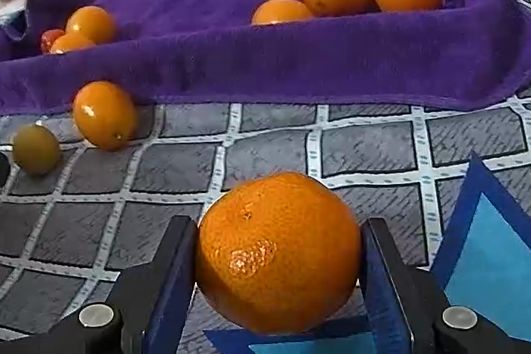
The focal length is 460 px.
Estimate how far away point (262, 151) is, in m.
0.19
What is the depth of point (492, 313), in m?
0.12
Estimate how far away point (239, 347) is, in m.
0.13
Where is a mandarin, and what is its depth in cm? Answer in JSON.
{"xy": [279, 252], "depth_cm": 9.9}
